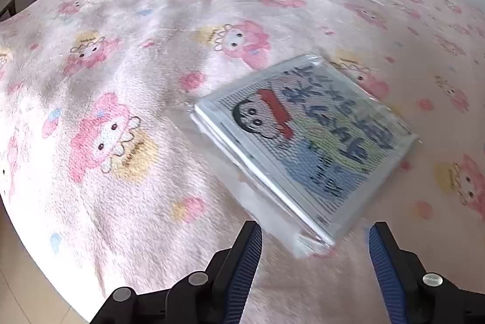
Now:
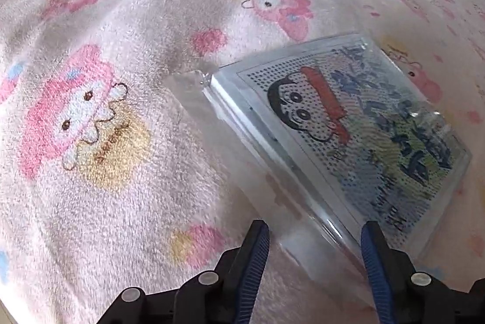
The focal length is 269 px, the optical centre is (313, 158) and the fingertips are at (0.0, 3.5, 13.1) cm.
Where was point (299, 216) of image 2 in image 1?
[255, 188]
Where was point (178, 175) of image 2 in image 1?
[176, 168]
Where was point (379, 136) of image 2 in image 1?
[320, 130]
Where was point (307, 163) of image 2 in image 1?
[259, 154]
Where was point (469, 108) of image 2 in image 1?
[420, 98]
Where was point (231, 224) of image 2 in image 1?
[210, 194]
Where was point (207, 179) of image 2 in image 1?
[194, 170]
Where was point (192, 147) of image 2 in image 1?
[184, 151]
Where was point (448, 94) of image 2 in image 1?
[397, 89]
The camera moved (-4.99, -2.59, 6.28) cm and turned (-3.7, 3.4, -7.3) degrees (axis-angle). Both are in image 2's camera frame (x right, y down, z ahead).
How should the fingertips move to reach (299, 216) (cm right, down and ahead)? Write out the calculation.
Match in image 1: (255, 188)
Lens distortion: small
With the camera's turn undone = (255, 188) rotated by (3.7, -3.4, 7.3) degrees = (236, 162)
Parallax in x = 236 - 299 = -63 px
Pixels from centre = 236 - 313 = -77 px
Depth = (focal length * move right - pixels from centre * move ahead) / parallax = (269 * (-4.99) - (-77) * 6.28) / (-63) = (-1342.31 - (-483.56)) / (-63) = -858.75 / (-63) = 13.6 cm
Right of the camera = (x - centre x) * depth / focal length = (299 - 313) * 13.6 / 269 = -0.7 cm
Down from the camera = (y - centre y) * depth / focal length = (216 - 158) * 13.6 / 269 = 2.9 cm
From the fingertips = (right, down, depth) - fingertips = (-0.7, 2.9, 13.6) - (0.0, 3.5, 13.1) = (-0.7, -0.6, 0.5) cm
Between the fingers? maybe
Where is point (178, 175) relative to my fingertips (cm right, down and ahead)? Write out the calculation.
Match in image 1: (176, 168)
Lens distortion: too large to triangulate
Estimated depth: about 11.7 cm
Right of the camera: about -6.4 cm
Down from the camera: about 0.8 cm
From the fingertips = (right, down, depth) - fingertips = (-6.4, 0.8, 11.7) - (0.0, 3.5, 13.1) = (-6.4, -2.7, -1.4) cm
Between the fingers? no
